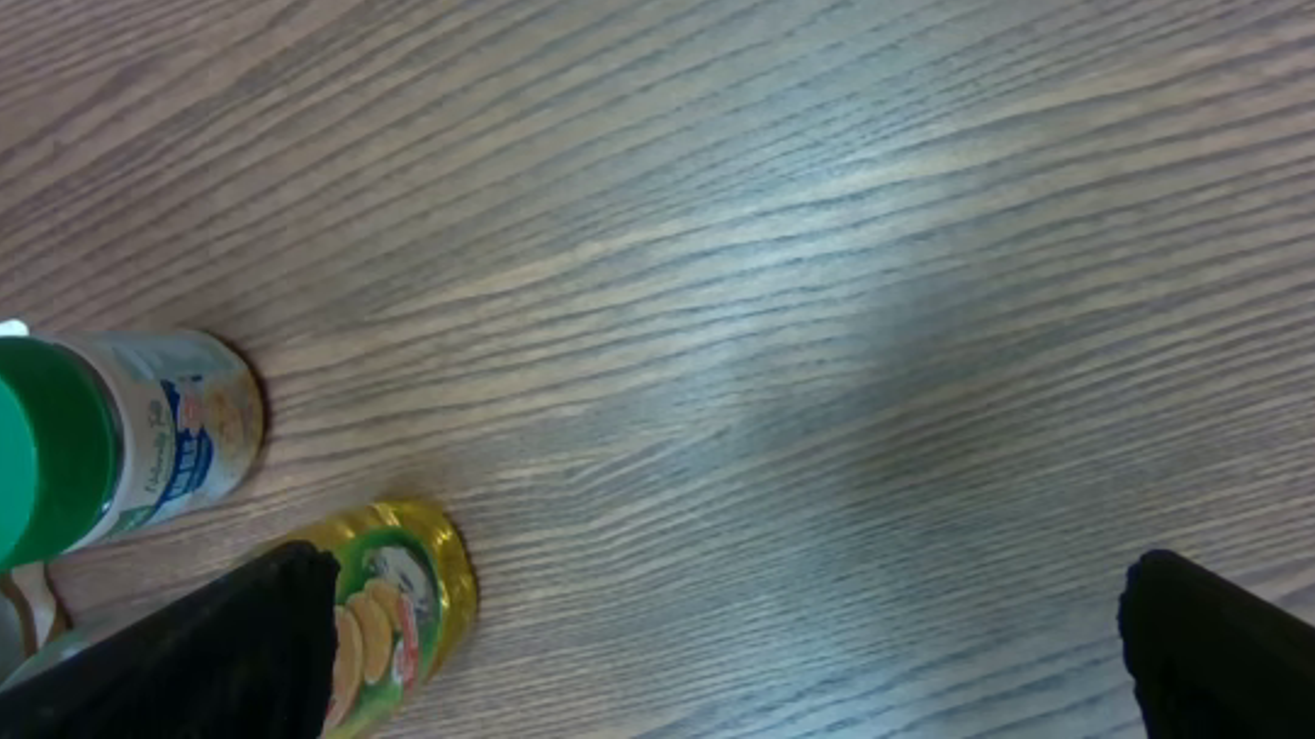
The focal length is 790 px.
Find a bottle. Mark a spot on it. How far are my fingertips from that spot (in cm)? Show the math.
Where the fingertips would meet: at (744, 587), depth ≈ 9.5 cm
Bottle: at (117, 412), depth ≈ 23.0 cm
Forward = object depth - fingertip depth = 23.0 - 9.5 = 13.5 cm
Right of the fingertips ≈ -18.5 cm
Down from the fingertips ≈ -0.1 cm
Straight-line distance = √(forward² + right² + down²) = √(13.5² + (-18.5)² + (-0.1)²) = 22.9 cm
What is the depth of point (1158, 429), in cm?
24.7
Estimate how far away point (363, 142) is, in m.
0.283
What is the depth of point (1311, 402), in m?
0.241
